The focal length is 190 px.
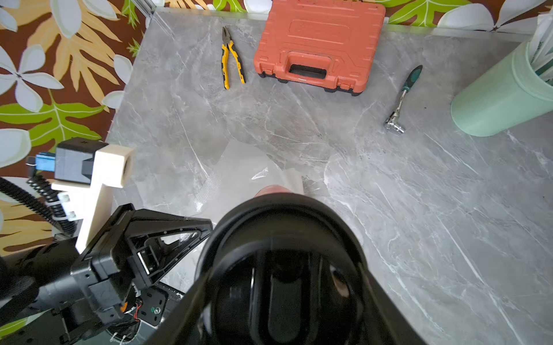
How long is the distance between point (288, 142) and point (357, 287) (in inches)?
16.24

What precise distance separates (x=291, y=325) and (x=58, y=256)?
231 millimetres

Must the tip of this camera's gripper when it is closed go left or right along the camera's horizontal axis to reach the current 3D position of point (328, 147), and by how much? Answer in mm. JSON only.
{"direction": "right", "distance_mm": 124}

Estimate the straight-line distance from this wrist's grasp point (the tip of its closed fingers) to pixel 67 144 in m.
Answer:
0.192

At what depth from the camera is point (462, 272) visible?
0.372 m

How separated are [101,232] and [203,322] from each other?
172mm

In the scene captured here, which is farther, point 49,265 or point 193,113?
point 193,113

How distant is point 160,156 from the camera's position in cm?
54.0

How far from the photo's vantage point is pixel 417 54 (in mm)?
451

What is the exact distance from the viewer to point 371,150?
437 mm

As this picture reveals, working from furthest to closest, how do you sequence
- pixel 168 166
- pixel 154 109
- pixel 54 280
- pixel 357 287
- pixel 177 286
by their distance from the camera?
pixel 154 109 > pixel 168 166 > pixel 177 286 > pixel 54 280 > pixel 357 287

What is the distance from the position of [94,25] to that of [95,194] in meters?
0.658

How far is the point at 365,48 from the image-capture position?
418 mm

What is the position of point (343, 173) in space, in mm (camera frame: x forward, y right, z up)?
(441, 155, -3)

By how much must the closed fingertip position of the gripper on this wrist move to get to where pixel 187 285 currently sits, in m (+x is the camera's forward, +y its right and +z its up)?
(0.374, -0.213, -0.207)

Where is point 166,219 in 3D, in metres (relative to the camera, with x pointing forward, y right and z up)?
(0.214, -0.121, -0.049)

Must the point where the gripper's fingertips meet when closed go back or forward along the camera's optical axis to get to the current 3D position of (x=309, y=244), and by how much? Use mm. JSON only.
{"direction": "back", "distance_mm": 17}

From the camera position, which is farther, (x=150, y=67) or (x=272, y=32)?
(x=150, y=67)

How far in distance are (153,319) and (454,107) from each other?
0.807m

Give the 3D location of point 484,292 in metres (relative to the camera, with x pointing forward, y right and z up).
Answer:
(0.361, 0.391, -0.211)

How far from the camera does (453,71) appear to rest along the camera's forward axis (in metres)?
0.431

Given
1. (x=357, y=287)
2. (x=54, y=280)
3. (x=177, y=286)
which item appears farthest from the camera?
(x=177, y=286)

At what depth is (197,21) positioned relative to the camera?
590 mm

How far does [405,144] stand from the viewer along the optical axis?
1.398ft

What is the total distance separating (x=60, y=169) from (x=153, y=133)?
0.448 m

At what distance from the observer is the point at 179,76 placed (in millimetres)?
570

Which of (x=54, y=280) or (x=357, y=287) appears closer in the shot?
(x=357, y=287)
